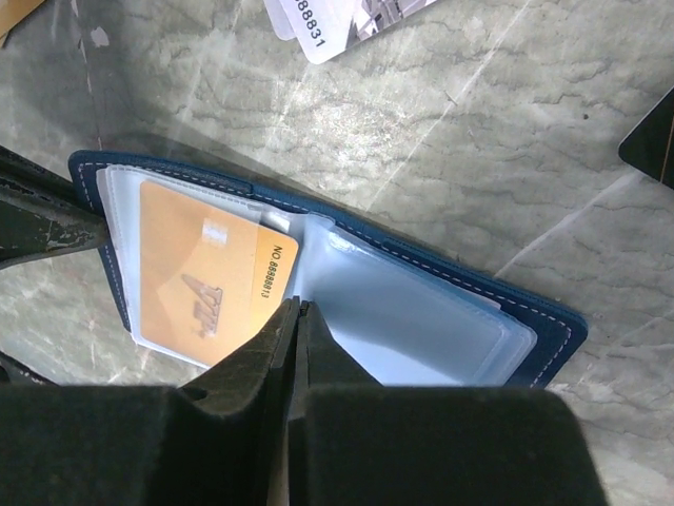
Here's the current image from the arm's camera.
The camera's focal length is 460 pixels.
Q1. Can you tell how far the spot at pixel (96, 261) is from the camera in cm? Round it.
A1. about 21 centimetres

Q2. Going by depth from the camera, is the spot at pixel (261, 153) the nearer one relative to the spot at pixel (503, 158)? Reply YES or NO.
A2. NO

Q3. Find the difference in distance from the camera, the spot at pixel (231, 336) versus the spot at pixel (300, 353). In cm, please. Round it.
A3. about 8 centimetres

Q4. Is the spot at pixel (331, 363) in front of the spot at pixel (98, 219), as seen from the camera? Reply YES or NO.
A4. YES

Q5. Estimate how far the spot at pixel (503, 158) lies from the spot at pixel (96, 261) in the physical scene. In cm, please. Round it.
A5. about 18 centimetres

